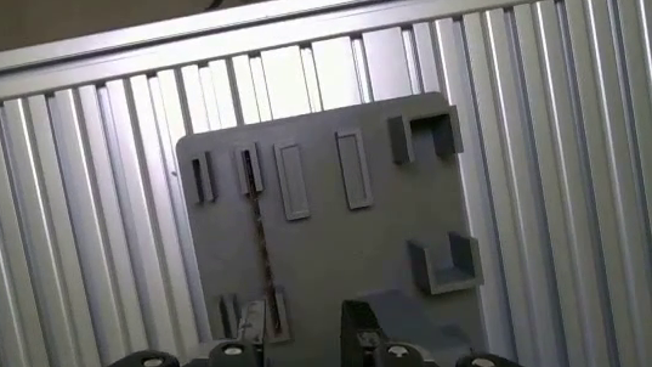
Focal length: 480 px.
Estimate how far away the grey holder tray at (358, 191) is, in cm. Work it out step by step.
Real size ≈ 20.4 cm
Opposite edges: (201, 275), (465, 228)
Apparent size = √((465 - 201)² + (275 - 228)²) = 268 px
Distance = focal length · real size / apparent size = 480 · 20.4 / 268 = 36.5 cm
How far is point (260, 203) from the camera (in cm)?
36.1
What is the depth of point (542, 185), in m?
0.370
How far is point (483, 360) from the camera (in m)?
0.112
